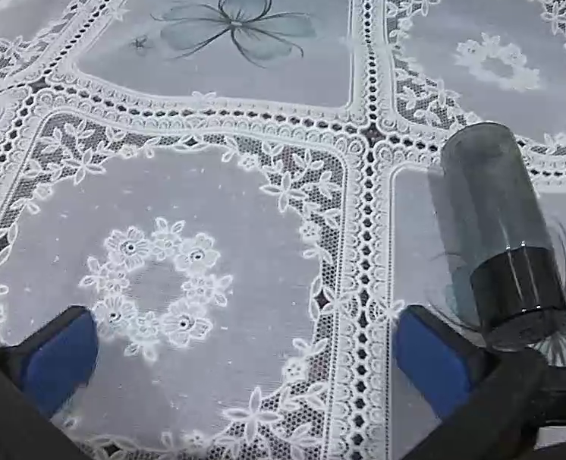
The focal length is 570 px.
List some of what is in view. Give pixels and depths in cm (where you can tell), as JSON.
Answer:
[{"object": "lace-covered counter", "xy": [228, 54]}, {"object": "dark cylinder bottle", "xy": [501, 236], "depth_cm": 15.5}]

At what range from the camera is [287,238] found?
0.17 meters

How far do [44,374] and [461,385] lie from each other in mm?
85

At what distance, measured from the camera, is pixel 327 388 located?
147 millimetres

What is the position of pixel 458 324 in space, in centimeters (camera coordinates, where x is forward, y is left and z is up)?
(16.2, -5.2, -2.9)

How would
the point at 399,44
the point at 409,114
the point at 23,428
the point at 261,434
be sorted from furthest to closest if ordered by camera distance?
the point at 399,44 > the point at 409,114 > the point at 261,434 > the point at 23,428

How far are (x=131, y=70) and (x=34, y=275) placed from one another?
9.4 cm

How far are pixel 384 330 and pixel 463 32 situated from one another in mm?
161

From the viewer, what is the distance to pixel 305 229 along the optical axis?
0.580 ft

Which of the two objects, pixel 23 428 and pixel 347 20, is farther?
pixel 347 20

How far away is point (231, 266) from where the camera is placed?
0.550ft

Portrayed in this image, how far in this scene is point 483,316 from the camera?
0.15 meters

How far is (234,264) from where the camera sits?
168 millimetres

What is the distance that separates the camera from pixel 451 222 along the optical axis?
0.18 meters

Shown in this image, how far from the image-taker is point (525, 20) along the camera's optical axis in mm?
249

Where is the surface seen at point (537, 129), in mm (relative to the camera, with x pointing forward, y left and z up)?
(216, -107, 40)

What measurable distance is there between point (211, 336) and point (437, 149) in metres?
0.11

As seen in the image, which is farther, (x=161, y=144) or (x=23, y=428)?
(x=161, y=144)
